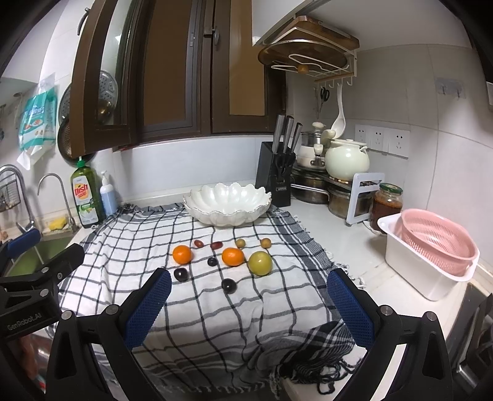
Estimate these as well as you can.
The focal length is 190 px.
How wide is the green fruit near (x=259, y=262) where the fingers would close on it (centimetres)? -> 4.8 cm
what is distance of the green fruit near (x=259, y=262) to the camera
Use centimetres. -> 35.4 cm
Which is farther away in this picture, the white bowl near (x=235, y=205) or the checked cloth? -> the white bowl
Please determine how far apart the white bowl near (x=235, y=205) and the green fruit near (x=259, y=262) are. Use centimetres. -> 36.5 cm
